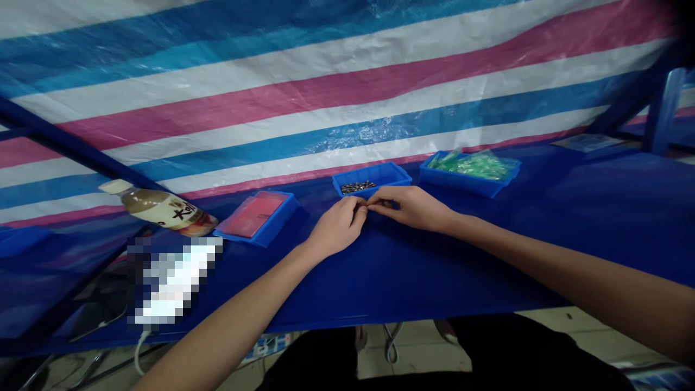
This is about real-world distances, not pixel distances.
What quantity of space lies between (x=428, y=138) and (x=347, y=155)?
0.715ft

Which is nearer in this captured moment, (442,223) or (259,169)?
(442,223)

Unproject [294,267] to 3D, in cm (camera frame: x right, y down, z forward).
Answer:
(-7.0, 12.5, 22.9)

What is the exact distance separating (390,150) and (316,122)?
0.211 metres

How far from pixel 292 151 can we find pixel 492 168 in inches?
17.77

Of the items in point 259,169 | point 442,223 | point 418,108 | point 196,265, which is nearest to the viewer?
point 442,223

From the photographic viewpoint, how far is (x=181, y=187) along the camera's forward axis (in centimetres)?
50.0

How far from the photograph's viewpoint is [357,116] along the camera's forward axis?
420 millimetres

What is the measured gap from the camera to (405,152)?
0.458 metres

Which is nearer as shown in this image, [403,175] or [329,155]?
[403,175]

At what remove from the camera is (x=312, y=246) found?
0.807 ft

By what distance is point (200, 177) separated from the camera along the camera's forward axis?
1.594ft

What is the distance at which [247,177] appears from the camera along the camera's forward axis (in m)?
0.508

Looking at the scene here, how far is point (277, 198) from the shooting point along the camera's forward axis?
1.185 ft

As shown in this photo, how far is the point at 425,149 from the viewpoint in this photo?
455mm

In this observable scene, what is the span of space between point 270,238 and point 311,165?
26.9cm

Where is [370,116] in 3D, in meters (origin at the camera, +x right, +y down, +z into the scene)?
(0.060, -0.261, 0.422)

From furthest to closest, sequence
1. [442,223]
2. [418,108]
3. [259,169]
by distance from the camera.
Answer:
[259,169] > [418,108] > [442,223]

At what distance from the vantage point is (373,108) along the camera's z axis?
403 millimetres

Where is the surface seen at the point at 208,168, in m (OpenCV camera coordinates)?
(-0.377, -0.103, 0.467)

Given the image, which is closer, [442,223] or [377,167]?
[442,223]

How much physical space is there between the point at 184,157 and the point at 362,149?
0.455m

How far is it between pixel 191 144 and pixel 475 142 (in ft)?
2.289
